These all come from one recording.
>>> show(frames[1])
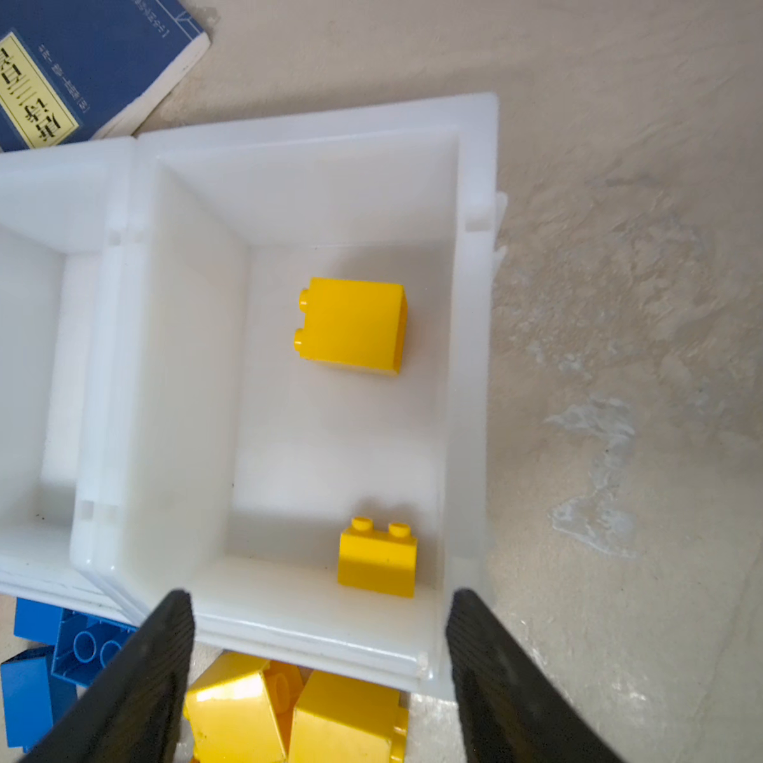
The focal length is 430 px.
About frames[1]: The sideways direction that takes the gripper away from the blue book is right.
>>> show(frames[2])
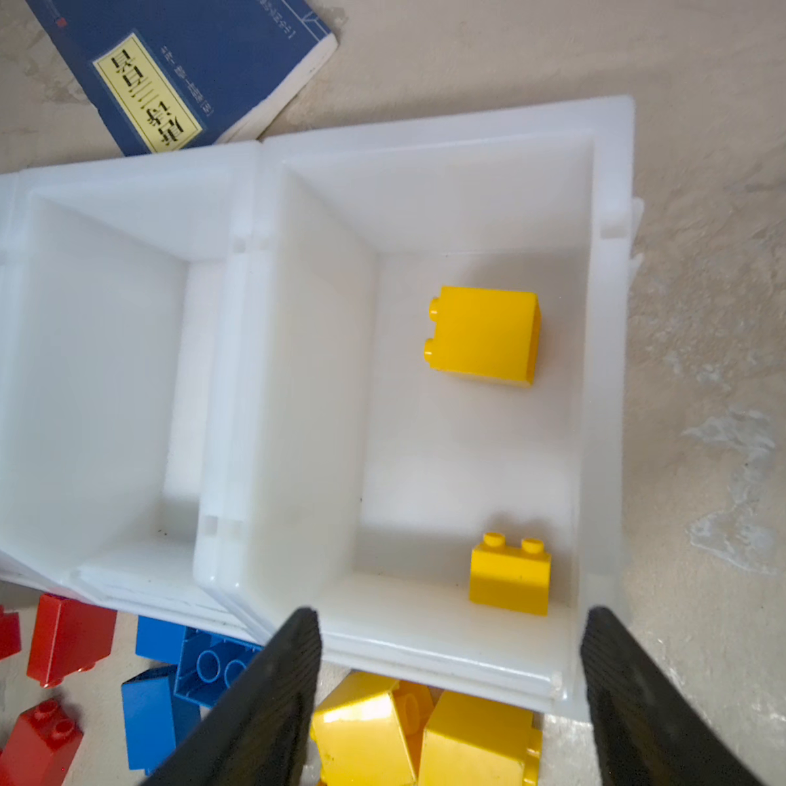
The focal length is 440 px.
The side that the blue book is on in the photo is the left.
